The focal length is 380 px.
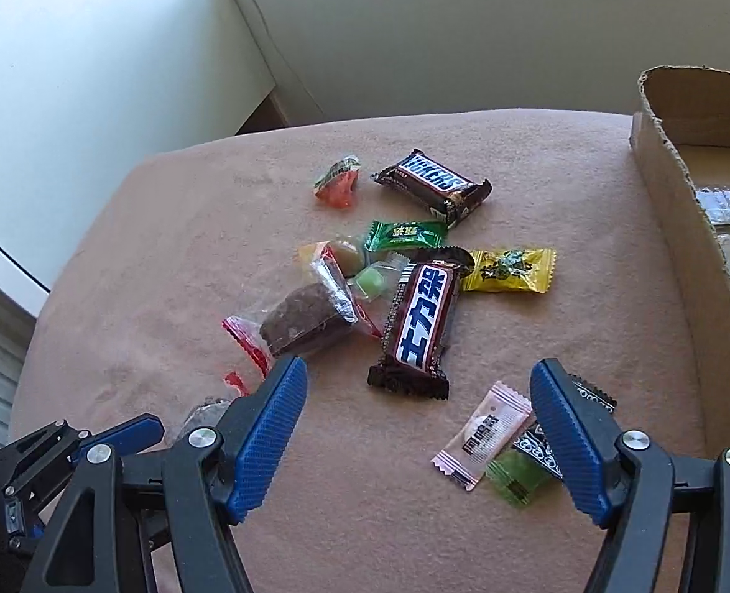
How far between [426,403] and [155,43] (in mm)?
656

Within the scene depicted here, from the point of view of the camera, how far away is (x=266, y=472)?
8.4 centimetres

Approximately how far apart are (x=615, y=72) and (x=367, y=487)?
0.694 meters

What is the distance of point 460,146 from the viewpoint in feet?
0.835

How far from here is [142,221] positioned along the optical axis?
363 mm

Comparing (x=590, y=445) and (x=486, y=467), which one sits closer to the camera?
(x=590, y=445)

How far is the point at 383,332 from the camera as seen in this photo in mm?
202

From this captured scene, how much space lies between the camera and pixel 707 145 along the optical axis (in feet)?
0.564

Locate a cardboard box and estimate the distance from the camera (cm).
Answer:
(699, 243), 11.0 cm

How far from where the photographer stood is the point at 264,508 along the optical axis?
170mm

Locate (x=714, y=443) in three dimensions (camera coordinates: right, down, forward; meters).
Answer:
(0.139, 0.067, 0.100)

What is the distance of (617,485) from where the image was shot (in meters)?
0.059

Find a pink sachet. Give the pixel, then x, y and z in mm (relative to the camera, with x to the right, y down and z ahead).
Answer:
[482, 436], at (49, 62, 153)

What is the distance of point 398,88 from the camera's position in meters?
0.652

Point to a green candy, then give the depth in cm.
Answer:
(516, 477), 13.8 cm

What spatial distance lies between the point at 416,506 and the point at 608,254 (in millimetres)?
160

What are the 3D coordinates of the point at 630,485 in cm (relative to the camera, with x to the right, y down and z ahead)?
(5.1, 4.0, 5.7)

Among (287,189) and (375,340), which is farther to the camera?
(287,189)

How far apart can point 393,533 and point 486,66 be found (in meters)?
0.675

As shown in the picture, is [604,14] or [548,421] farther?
[604,14]
